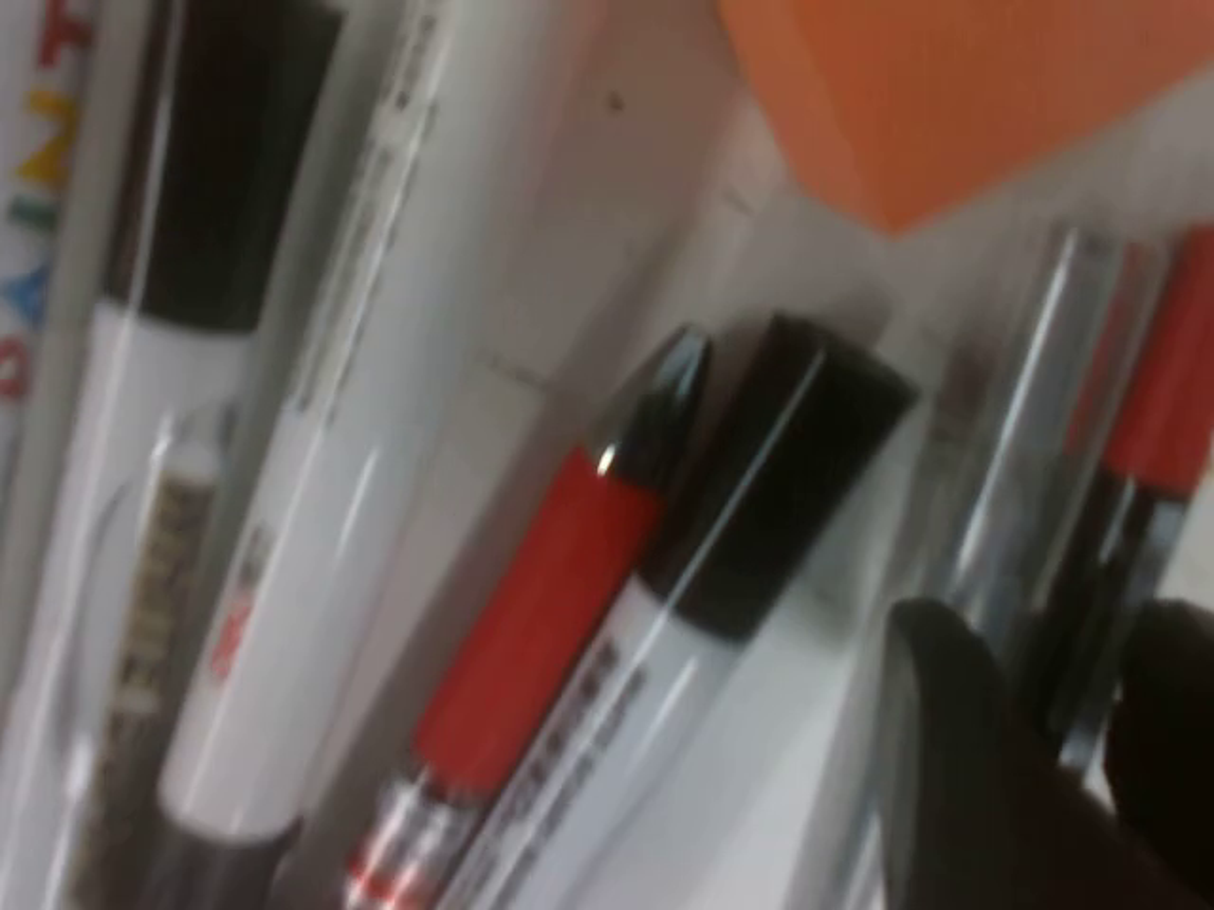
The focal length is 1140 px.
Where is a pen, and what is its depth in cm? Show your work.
Position in the image: (816, 408)
Endpoints: (613, 606), (729, 674)
Apparent size = √((729 - 613)² + (674 - 606)²) = 134 px
Actual size ≈ 1.4 cm
Distance from the camera = focal length × actual size / apparent size = 1140 × 1.4 / 134 = 11.9 cm
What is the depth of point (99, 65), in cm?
10.6
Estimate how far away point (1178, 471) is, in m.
0.120
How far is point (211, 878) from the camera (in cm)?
12.4
